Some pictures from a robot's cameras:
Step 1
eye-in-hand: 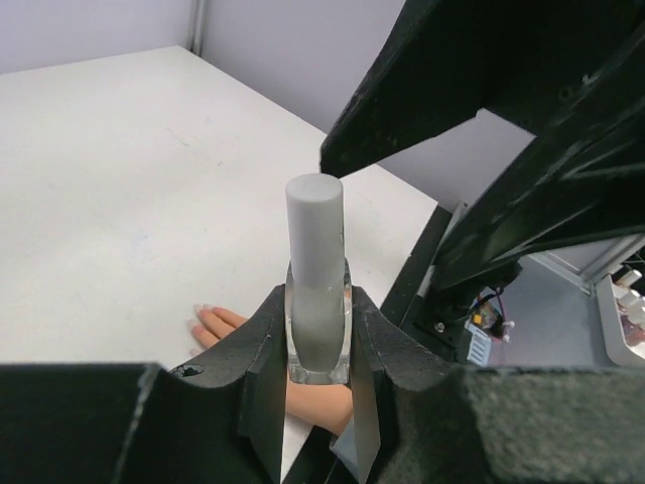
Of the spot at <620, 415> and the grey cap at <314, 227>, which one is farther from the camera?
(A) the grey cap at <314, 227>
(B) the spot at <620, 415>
A
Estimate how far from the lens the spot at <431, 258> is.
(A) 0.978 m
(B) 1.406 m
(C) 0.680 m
C
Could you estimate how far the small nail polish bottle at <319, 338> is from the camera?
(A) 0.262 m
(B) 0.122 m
B
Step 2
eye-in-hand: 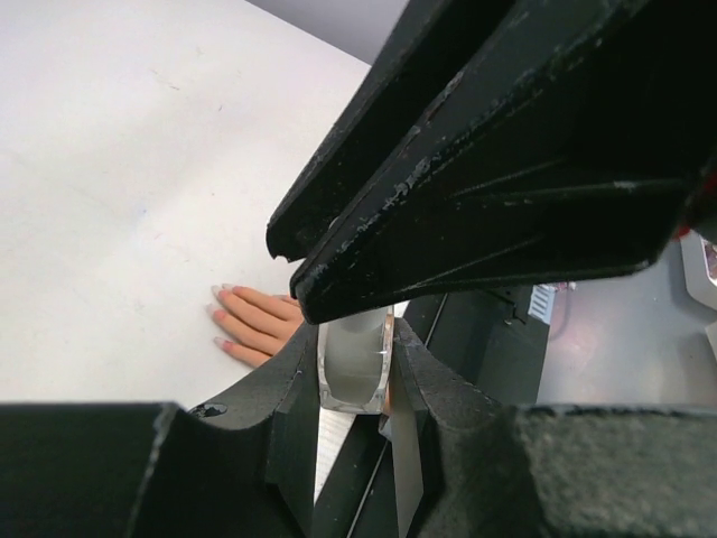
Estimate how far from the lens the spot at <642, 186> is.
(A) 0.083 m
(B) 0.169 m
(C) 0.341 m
A
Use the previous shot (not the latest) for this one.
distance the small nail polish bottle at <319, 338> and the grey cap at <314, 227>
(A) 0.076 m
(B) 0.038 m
B
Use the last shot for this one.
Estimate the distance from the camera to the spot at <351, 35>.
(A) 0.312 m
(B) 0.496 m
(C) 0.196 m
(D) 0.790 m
D
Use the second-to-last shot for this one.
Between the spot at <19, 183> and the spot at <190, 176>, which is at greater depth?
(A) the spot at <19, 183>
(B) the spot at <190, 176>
B
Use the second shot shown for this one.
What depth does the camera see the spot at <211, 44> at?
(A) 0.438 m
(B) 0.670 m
B
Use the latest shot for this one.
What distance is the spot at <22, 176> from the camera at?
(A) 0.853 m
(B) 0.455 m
B
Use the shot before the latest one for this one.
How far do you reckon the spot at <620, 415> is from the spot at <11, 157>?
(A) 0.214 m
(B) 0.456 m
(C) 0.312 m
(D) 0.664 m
D
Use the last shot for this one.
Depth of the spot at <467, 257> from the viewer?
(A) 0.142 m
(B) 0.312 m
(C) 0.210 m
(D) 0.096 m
D
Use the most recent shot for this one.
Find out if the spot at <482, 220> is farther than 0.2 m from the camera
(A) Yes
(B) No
B
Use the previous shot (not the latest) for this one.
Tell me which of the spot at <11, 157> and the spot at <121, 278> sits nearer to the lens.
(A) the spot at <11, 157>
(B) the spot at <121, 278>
B
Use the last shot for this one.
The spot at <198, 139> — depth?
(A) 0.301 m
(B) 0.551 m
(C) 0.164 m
B
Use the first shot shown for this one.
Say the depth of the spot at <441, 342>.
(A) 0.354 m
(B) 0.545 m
B
